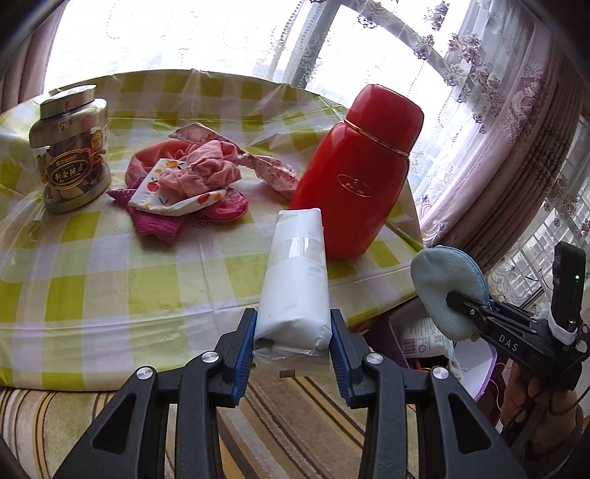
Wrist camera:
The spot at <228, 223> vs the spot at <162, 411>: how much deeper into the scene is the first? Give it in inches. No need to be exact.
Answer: Around 9 inches.
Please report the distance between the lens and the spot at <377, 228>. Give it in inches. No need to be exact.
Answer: Around 11 inches.
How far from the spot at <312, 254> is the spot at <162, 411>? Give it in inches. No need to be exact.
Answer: Around 4 inches.
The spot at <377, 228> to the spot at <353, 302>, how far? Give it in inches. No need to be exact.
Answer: Around 4 inches.
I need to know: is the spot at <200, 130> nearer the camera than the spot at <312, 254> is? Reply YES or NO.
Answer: NO.
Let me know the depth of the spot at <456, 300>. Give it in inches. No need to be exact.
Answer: Around 7 inches.
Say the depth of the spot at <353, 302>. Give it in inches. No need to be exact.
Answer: Around 11 inches.
